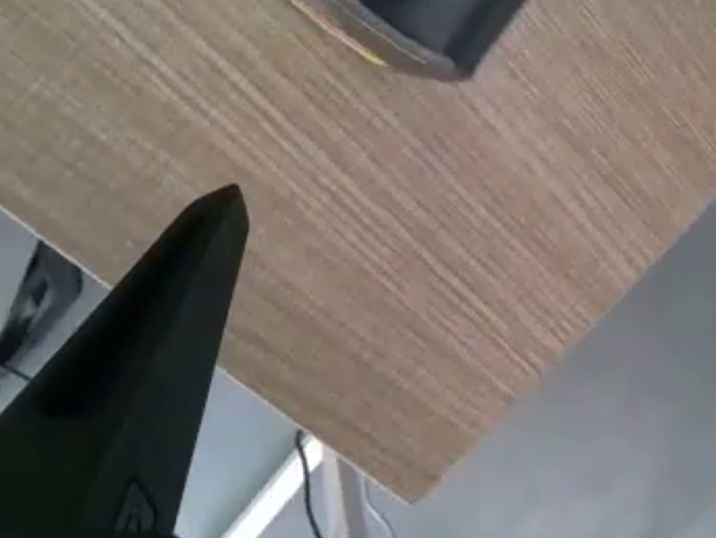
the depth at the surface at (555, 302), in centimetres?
25.2 centimetres.
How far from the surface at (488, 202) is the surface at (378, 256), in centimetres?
4.3 centimetres.
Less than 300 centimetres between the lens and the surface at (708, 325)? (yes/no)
Yes.
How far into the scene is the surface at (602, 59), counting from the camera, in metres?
0.224 metres.
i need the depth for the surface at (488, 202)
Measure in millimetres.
236 millimetres.
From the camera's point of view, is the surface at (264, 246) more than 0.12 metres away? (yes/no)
Yes.
